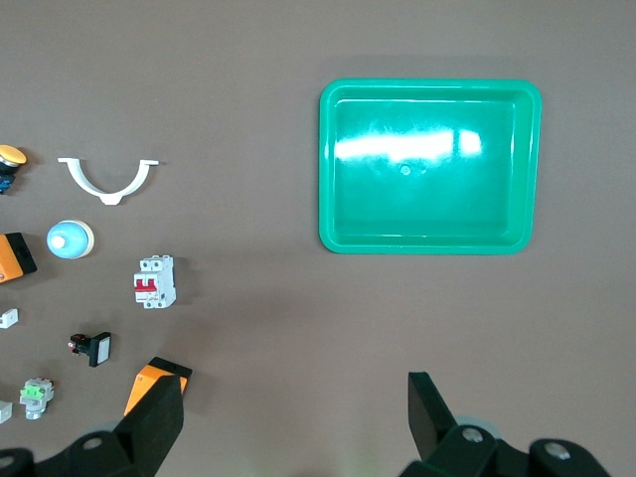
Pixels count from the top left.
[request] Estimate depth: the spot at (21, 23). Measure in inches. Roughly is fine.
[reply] Approx. 23 inches
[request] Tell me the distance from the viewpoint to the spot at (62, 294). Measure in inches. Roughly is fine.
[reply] Approx. 26 inches
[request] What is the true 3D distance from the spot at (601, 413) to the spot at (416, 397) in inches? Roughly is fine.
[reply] Approx. 29 inches
